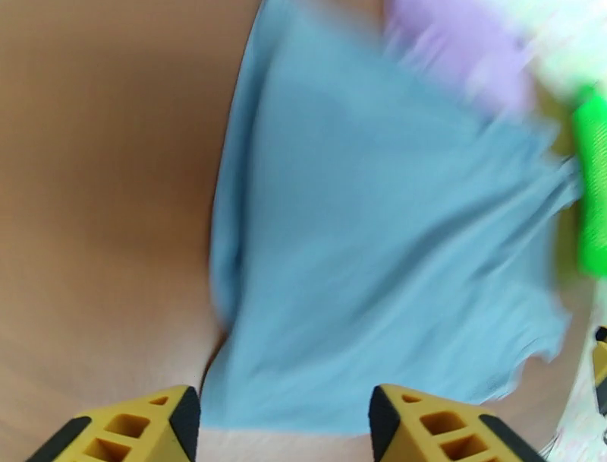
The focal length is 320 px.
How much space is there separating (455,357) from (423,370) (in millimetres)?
39

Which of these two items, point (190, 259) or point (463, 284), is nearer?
point (190, 259)

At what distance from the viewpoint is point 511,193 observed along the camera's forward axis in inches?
10.32

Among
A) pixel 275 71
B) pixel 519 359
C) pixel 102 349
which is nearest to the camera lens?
pixel 102 349

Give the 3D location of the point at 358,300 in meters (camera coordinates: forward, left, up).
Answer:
(0.208, -0.046, -0.040)

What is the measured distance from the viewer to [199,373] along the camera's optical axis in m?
0.18

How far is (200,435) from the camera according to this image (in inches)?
6.94

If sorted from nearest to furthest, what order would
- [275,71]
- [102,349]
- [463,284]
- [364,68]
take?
[102,349] < [275,71] < [364,68] < [463,284]

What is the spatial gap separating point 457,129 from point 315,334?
8.03 inches

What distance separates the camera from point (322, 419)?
7.98 inches

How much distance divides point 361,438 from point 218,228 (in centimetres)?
19.6

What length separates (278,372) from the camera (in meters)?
0.19

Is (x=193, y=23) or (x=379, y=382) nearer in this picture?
(x=193, y=23)

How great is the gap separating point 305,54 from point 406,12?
0.388 feet

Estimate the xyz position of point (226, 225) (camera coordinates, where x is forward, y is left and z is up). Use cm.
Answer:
(18.1, 3.6, 0.8)

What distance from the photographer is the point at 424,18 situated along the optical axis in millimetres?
205

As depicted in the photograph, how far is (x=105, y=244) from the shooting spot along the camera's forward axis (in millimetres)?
160

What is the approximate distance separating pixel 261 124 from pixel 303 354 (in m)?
0.15

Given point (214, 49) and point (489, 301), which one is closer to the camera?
point (214, 49)

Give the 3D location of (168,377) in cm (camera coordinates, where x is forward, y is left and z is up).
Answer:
(17.1, 7.4, -8.3)

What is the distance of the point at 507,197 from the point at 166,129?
30.5 cm

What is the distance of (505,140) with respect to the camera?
252mm

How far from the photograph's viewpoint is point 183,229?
17.4cm
